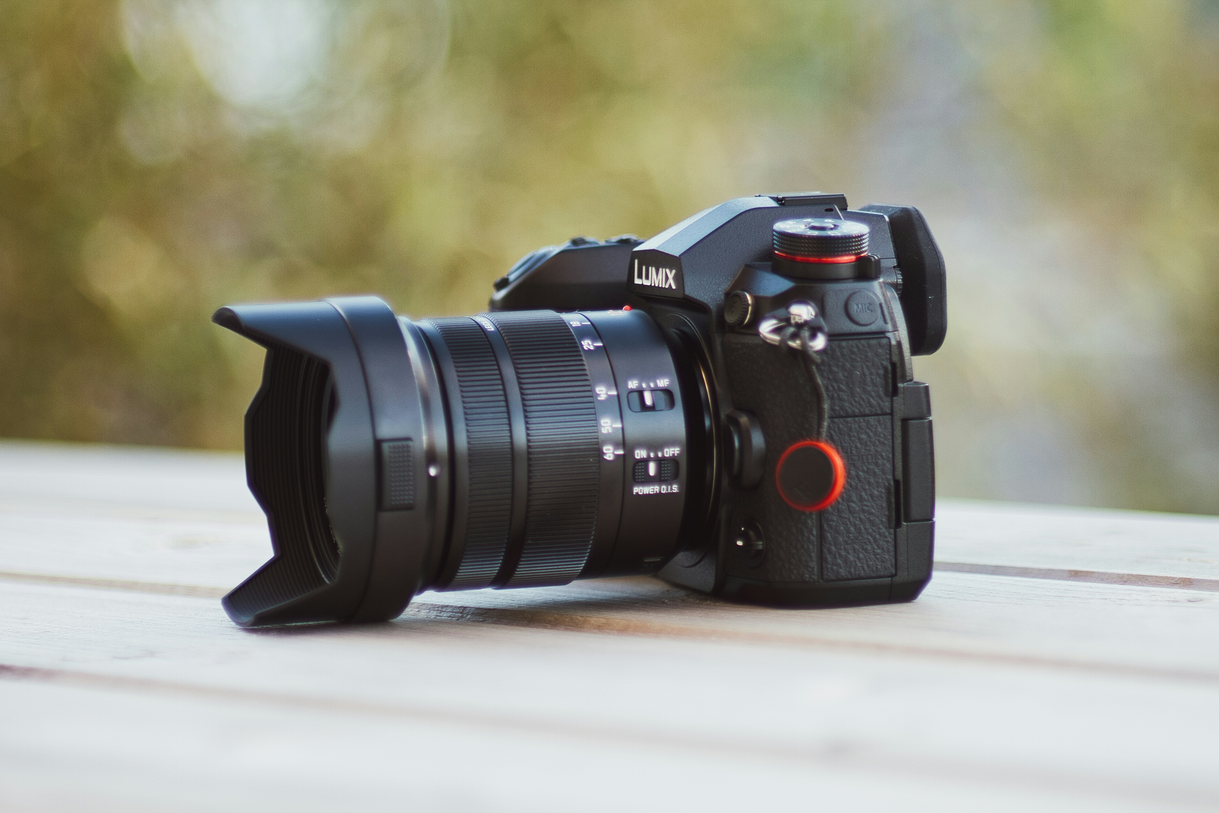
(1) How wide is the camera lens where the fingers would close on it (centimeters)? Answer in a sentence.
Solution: The width of the camera lens is 6.3 cm.
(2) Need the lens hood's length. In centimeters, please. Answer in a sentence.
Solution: Tip to tip, the lens hood measures about 7.2 cm.
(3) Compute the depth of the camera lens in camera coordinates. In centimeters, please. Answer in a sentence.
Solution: Looking through the camera, the camera lens is about 48.3 cm away.
